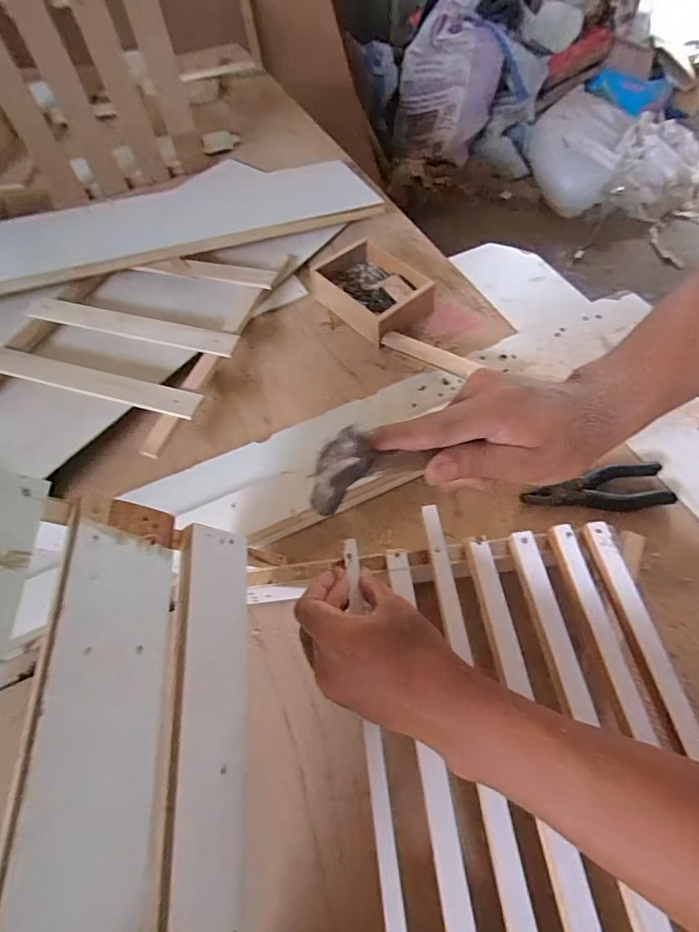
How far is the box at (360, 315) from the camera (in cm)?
62.2
